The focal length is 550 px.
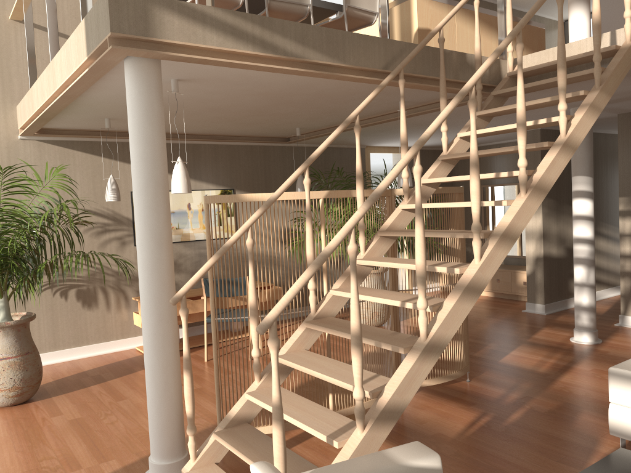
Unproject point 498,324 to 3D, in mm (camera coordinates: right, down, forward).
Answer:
(2218, 1063, 6612)

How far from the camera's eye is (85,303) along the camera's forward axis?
6.02 m

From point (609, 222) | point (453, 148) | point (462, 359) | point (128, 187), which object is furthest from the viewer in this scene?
point (609, 222)

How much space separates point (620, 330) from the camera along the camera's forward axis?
6.04 metres

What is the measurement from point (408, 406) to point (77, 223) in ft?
11.8

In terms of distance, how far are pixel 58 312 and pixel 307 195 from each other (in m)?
3.84

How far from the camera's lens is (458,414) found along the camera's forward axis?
3.92m

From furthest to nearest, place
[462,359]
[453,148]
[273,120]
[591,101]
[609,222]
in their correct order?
1. [609,222]
2. [273,120]
3. [462,359]
4. [453,148]
5. [591,101]

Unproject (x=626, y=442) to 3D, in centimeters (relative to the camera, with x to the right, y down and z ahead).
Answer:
(192, 127, 336)

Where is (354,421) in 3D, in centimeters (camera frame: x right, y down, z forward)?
(18, 89, 262)

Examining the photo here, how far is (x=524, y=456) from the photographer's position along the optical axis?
325cm

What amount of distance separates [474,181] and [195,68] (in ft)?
6.40

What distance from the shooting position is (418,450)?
83.8 inches

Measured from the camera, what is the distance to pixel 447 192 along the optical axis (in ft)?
14.1

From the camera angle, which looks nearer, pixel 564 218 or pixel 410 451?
pixel 410 451

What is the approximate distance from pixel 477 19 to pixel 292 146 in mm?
3686

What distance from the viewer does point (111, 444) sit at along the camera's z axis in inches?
145

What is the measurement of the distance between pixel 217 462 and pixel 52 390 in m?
2.65

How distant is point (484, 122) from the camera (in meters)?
4.28

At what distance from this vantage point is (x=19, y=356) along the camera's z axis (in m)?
4.48

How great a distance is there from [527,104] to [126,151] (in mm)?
4371

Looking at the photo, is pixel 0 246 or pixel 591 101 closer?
pixel 591 101

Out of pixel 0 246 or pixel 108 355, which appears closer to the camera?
pixel 0 246
